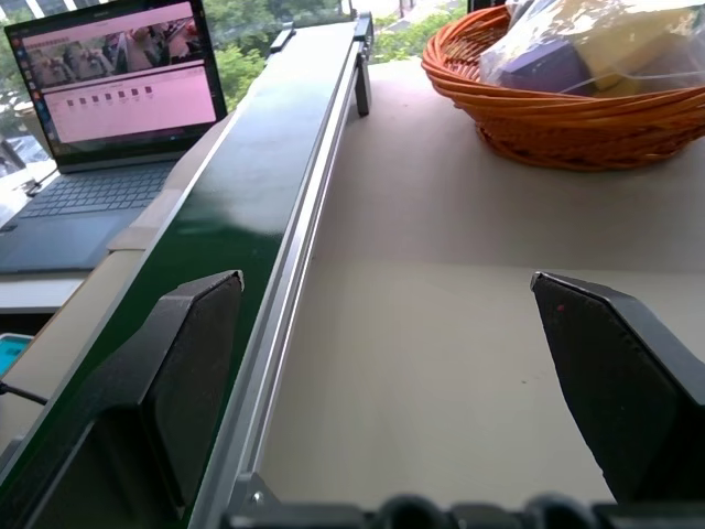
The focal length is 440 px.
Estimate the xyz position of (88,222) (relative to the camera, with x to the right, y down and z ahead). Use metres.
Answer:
(-0.344, -0.056, 0.564)

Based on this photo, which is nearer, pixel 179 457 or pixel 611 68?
pixel 179 457

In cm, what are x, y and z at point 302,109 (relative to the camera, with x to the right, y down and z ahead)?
(-4.0, -12.6, 35.3)

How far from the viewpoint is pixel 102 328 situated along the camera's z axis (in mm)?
208

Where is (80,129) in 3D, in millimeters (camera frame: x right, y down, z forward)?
(-423, -212, 673)

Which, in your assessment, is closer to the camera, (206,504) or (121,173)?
(206,504)

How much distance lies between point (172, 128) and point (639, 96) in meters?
0.594

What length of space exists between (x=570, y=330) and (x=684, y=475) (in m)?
0.032

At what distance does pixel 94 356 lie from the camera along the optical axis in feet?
0.644

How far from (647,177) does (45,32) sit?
796 millimetres

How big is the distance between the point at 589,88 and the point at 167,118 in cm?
56.4

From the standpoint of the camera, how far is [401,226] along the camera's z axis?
0.335 metres

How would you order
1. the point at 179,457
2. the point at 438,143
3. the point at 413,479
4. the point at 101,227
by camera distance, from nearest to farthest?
the point at 179,457 → the point at 413,479 → the point at 438,143 → the point at 101,227

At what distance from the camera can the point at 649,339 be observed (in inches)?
2.69

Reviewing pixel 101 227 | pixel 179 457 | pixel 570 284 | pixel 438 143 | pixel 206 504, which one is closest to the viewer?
pixel 179 457

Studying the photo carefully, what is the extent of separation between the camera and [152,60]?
0.623 m

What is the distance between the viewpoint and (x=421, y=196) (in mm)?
358

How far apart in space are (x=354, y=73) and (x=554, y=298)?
39.4 centimetres

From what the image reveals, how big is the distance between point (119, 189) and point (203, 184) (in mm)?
408

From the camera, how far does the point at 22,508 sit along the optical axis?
50mm

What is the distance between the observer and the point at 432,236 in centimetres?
32.0

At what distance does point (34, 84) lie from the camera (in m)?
0.665
